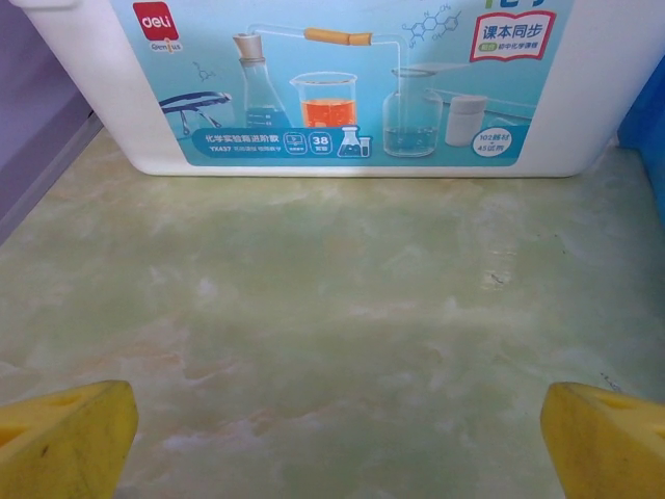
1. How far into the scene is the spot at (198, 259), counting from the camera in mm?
211 mm.
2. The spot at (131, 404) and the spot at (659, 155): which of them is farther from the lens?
The spot at (659, 155).
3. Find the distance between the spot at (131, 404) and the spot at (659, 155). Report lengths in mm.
257 mm.
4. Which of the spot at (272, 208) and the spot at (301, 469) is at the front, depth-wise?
The spot at (301, 469).
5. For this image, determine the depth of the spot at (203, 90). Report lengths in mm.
196 mm.
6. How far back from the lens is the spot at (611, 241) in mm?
197 mm.
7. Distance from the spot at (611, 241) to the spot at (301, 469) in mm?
176 mm.
